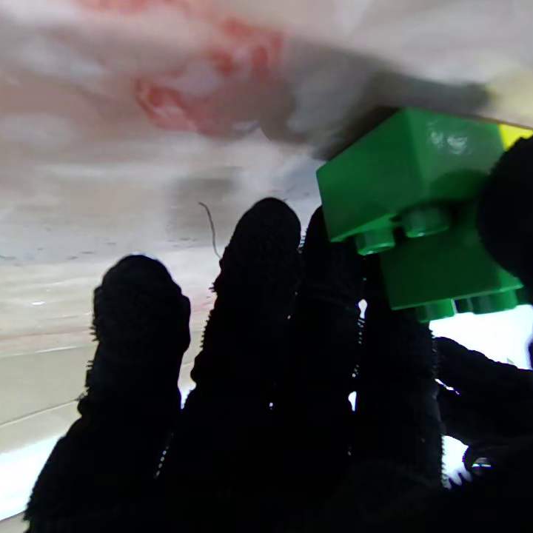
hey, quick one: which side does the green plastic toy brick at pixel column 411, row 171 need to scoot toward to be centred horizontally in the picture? left
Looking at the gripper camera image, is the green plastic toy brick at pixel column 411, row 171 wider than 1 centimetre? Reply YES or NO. YES
